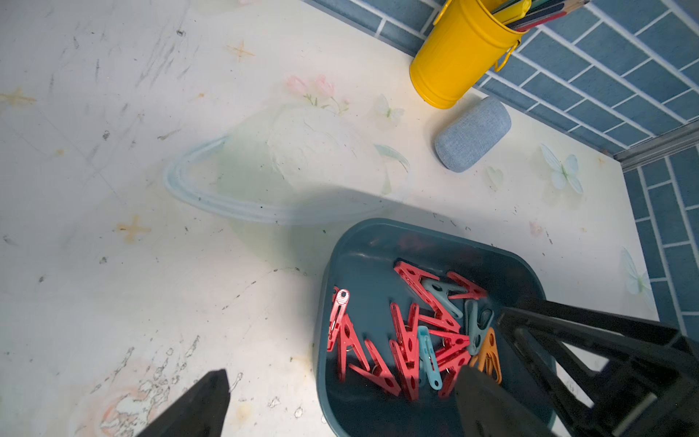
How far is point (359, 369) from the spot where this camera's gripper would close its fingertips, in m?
0.159

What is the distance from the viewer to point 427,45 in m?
0.336

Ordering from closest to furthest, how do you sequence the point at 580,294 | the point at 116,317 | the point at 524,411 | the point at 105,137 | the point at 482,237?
the point at 524,411 < the point at 116,317 < the point at 105,137 < the point at 482,237 < the point at 580,294

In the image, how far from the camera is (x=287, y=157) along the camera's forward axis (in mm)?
271

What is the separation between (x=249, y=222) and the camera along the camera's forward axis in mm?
241

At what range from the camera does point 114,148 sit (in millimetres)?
217

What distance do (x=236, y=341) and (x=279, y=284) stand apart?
0.058 m

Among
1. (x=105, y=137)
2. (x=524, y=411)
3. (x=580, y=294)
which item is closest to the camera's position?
(x=524, y=411)

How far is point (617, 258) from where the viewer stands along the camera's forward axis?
18.21 inches

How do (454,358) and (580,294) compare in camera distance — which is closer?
(454,358)

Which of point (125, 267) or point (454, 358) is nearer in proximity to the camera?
point (125, 267)

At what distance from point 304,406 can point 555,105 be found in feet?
2.133

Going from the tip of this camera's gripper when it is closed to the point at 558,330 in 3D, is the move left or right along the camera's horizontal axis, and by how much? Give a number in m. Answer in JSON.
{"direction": "right", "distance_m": 0.142}

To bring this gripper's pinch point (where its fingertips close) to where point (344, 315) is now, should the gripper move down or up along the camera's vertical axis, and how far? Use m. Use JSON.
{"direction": "down", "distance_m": 0.025}

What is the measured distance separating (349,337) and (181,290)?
0.508 feet

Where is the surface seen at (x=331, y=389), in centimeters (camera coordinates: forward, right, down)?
(22.6, -1.0, 13.6)

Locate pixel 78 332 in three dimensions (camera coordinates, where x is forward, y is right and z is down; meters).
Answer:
(0.181, -0.196, 0.069)

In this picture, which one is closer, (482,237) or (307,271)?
(307,271)

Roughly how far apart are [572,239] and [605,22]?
1.003 feet

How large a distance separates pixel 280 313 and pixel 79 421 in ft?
0.490

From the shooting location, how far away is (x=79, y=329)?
7.15 inches

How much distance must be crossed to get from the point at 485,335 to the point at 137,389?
1.106 ft

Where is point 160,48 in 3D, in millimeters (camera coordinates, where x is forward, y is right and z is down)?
(253, -188, -178)

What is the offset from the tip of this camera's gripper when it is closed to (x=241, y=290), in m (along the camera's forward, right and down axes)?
(0.130, -0.093, -0.001)

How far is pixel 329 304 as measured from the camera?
0.185 m

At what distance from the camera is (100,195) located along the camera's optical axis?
20.5 centimetres

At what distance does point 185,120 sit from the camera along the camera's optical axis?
0.802 ft
